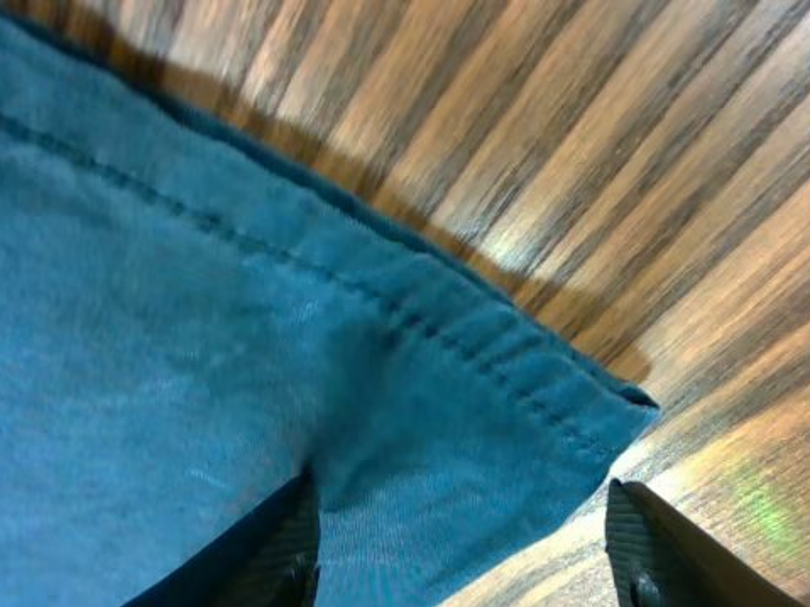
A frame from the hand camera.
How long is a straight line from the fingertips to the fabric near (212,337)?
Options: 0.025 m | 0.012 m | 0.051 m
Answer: 0.051 m
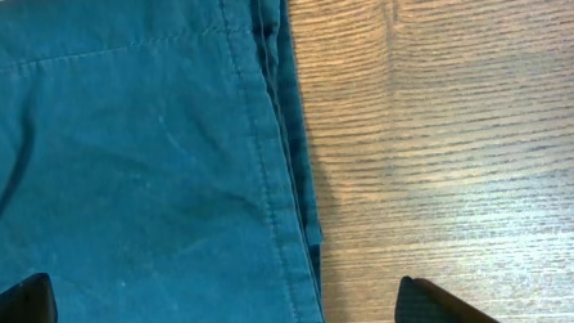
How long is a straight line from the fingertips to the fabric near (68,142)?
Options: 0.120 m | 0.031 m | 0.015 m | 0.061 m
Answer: 0.120 m
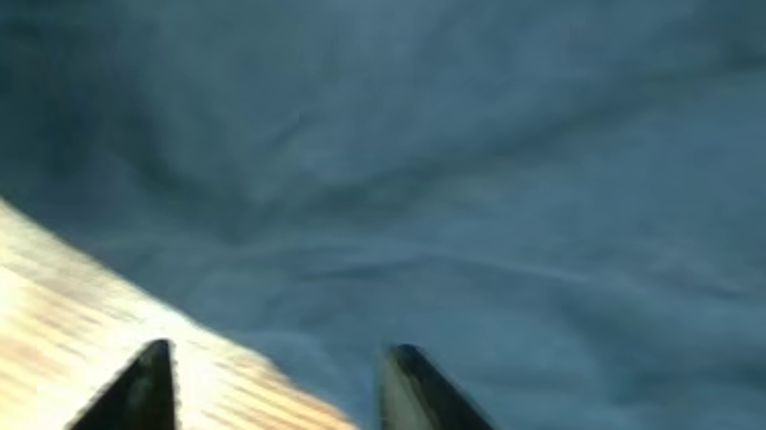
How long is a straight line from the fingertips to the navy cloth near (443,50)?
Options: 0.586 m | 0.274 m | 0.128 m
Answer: 0.128 m
